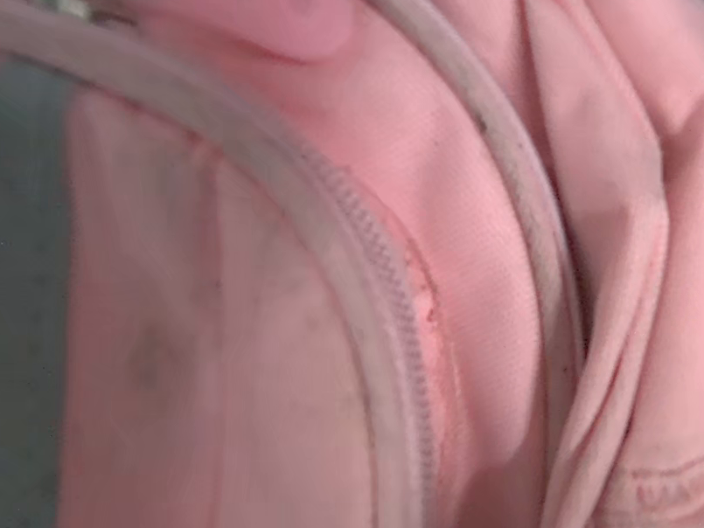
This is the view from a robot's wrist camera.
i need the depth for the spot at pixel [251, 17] 102 mm.
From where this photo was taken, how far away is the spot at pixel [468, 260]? 95 mm.
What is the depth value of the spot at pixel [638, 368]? 84 mm.
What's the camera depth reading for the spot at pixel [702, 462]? 76 mm.
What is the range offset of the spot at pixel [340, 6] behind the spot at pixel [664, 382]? 20 mm.
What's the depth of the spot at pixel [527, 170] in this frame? 93 mm.
